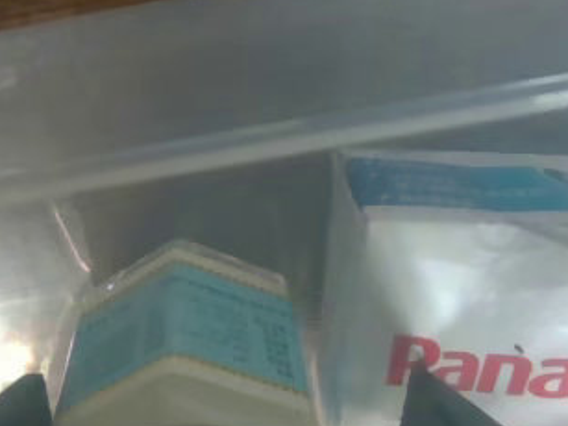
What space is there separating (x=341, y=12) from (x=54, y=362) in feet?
0.31

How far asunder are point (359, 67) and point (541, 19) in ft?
0.10

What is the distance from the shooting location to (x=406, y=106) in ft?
0.36

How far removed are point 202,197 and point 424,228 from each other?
0.04 meters

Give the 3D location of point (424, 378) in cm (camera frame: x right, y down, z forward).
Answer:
(2.1, 2.4, 9.1)

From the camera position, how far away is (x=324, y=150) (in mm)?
111

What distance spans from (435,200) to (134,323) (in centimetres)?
4.7

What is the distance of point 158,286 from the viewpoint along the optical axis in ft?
0.30

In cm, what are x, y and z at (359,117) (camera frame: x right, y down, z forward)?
(1.3, -1.7, 10.9)

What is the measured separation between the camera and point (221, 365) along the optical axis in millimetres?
81

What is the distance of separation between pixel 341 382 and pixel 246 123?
47mm

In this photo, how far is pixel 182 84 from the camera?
0.333 ft

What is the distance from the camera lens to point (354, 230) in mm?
89

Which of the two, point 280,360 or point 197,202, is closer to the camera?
point 280,360

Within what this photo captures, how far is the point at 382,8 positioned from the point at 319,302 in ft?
0.20

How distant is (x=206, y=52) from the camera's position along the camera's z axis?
0.10 m

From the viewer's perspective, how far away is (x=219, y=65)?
0.10 metres

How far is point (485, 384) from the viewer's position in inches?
3.67

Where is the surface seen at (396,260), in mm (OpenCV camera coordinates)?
(16, 7, 88)

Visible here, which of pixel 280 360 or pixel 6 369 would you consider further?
pixel 6 369

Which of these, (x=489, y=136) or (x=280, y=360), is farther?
(x=489, y=136)
